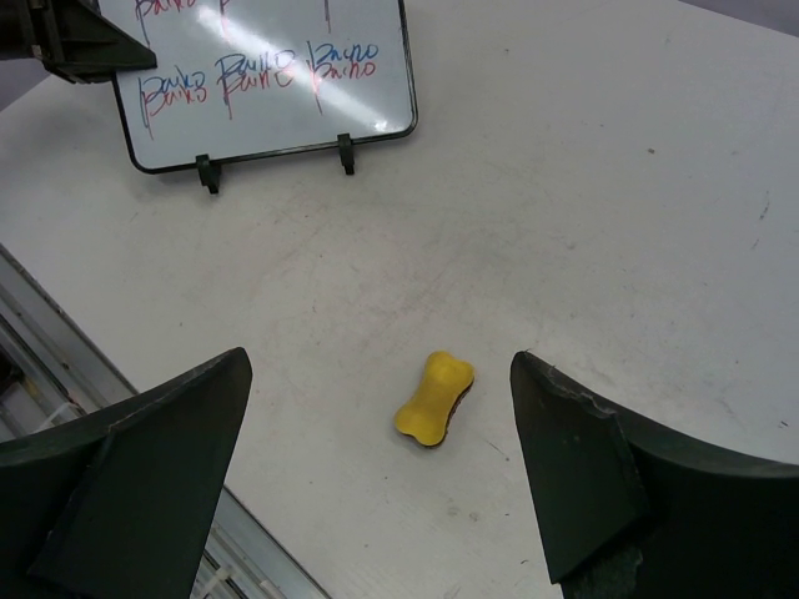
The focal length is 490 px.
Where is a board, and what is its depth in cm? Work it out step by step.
Pixel: (256, 77)
Edges: (114, 88), (408, 49)
Size in pixels = √((408 − 114)² + (88 − 49)²) = 297 px
Actual size ≈ 30.4 cm
Depth = focal length × actual size ÷ size in pixels = 490 × 30.4 ÷ 297 = 50.2 cm
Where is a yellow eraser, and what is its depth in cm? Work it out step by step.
Pixel: (422, 418)
Edges: (415, 436), (454, 358)
Size in pixels = √((454 − 415)² + (436 − 358)²) = 87 px
Actual size ≈ 6.8 cm
Depth = focal length × actual size ÷ size in pixels = 490 × 6.8 ÷ 87 = 38.3 cm
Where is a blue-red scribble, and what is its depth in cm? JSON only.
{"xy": [159, 92], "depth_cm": 49.7}
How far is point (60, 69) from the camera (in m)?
0.463
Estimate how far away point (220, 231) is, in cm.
50.2
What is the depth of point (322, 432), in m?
0.397
